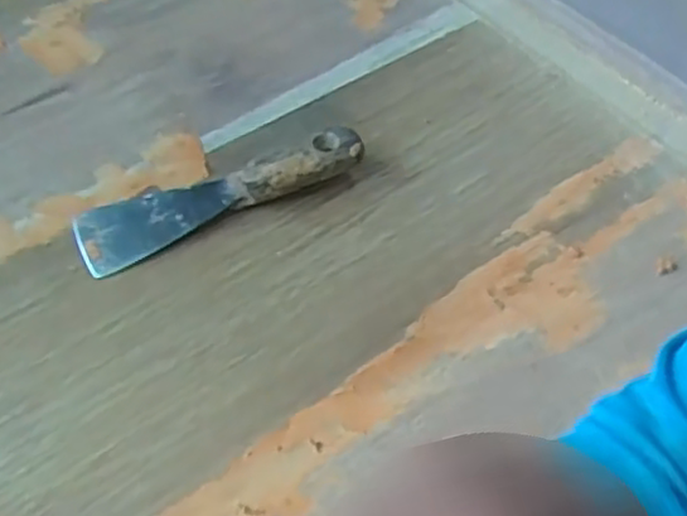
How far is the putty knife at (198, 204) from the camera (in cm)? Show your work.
Edges: (78, 251), (362, 138)
Actual span across the line of sight ≈ 17.0 cm
Span in the image = √((362 - 78)² + (251 - 138)²) = 306 px
Focal length ≈ 810 px
Depth = focal length × actual span / span in the image = 810 × 17.0 / 306 = 45.0 cm
